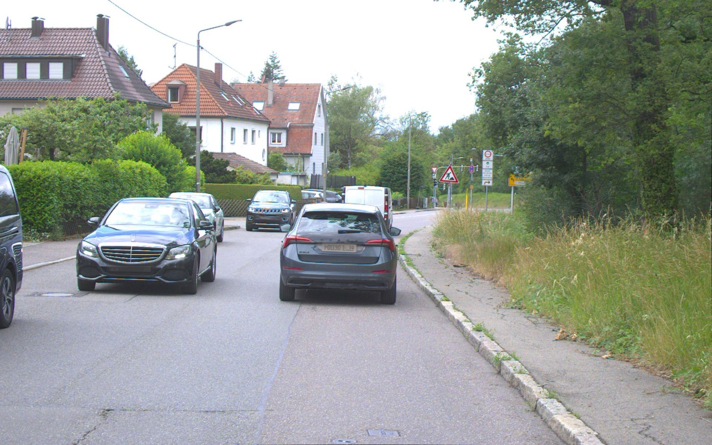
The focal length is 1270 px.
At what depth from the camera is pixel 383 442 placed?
27.2 ft

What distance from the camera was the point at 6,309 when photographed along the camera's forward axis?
13.7 m

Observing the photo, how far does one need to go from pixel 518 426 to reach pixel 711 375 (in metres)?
1.83

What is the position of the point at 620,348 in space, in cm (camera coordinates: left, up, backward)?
(-265, -128, -1261)

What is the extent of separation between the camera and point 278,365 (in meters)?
11.7

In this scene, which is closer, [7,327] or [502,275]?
[7,327]

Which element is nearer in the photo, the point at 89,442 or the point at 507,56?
the point at 89,442

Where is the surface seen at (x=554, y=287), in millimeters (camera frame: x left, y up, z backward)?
(-2740, -937, -17293)

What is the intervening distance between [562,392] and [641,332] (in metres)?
3.03

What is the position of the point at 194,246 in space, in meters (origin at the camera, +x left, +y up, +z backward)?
(2.38, -0.42, -19.01)

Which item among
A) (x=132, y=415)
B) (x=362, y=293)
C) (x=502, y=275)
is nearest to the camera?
(x=132, y=415)

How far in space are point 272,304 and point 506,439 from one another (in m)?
9.89

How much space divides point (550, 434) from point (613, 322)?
490 centimetres

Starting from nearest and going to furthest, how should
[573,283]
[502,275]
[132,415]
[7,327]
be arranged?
[132,415] → [7,327] → [573,283] → [502,275]

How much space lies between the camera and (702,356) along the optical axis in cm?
1051

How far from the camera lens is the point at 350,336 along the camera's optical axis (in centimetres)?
1437

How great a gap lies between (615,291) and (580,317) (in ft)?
5.92

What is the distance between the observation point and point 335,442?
813 cm

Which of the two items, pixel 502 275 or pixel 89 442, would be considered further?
pixel 502 275

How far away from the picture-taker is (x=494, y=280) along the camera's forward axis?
23.7m

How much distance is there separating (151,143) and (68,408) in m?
37.3

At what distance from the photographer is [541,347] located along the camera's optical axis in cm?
1286

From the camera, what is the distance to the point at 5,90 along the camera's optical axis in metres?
73.5
